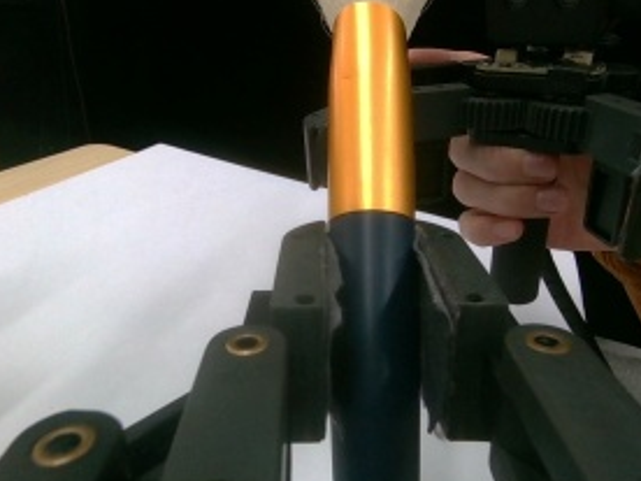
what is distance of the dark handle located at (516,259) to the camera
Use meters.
0.235 m

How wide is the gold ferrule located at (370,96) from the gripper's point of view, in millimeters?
14 mm

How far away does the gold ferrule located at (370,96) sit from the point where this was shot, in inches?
3.4 in

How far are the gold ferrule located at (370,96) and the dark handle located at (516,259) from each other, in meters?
0.174 m

